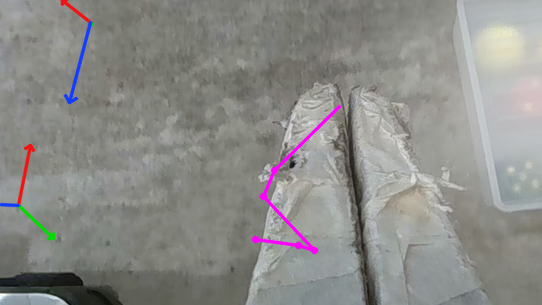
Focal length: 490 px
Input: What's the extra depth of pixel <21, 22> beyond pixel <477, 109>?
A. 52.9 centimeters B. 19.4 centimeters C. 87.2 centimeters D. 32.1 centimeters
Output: B. 19.4 centimeters
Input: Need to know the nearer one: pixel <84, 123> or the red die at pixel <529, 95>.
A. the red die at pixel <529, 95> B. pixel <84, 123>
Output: A. the red die at pixel <529, 95>
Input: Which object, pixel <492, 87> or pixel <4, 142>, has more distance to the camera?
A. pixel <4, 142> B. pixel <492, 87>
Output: A. pixel <4, 142>
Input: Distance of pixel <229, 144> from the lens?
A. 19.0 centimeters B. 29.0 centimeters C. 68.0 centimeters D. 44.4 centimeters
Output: C. 68.0 centimeters
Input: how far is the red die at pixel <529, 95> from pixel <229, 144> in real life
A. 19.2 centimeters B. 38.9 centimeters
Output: B. 38.9 centimeters
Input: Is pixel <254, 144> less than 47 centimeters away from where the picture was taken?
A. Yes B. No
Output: B. No
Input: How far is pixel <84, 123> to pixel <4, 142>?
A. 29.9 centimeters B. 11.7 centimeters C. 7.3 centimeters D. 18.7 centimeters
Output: B. 11.7 centimeters
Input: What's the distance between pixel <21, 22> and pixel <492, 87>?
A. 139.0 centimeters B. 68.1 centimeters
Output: B. 68.1 centimeters
